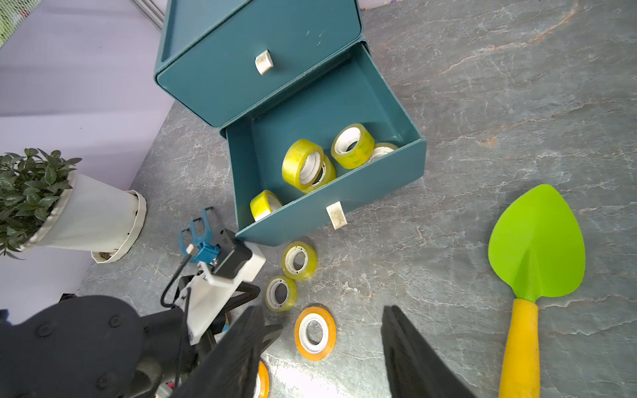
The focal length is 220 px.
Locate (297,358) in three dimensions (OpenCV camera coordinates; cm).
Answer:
(-2.7, 19.2, 27.9)

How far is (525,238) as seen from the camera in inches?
8.96

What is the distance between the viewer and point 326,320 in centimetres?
27.6

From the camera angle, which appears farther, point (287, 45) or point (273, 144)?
point (273, 144)

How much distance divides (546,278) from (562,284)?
0.01m

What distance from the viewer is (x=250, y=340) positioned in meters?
0.08

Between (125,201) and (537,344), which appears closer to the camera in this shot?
(537,344)

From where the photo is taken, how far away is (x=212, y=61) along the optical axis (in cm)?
20.4

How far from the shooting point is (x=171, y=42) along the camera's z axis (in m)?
0.21

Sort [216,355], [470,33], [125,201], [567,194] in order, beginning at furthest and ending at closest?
[125,201], [470,33], [567,194], [216,355]

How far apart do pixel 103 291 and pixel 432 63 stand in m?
0.77

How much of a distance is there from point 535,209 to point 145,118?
2.789 feet

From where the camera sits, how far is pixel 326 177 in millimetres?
242

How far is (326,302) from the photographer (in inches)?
11.38

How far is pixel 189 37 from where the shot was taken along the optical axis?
0.20 m

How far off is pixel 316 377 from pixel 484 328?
18.9cm

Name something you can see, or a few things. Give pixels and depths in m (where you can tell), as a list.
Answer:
- green trowel (536, 247): 0.223 m
- paler roll (380, 151)

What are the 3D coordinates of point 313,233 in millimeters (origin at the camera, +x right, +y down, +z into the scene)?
(-10, 55, 332)
